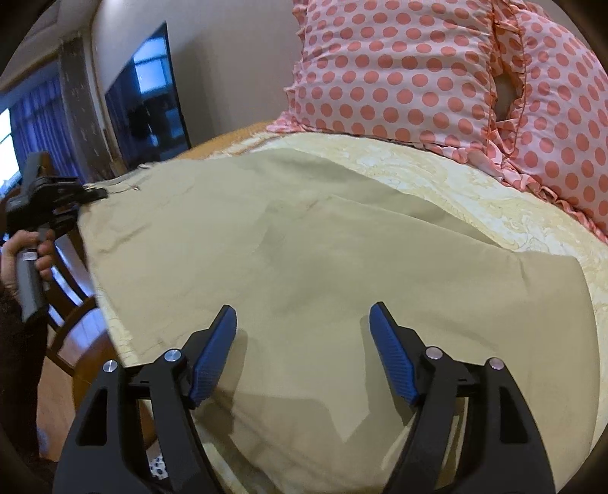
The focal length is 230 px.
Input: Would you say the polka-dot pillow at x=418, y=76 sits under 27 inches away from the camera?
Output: yes
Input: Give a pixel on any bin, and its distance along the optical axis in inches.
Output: no bin in this image
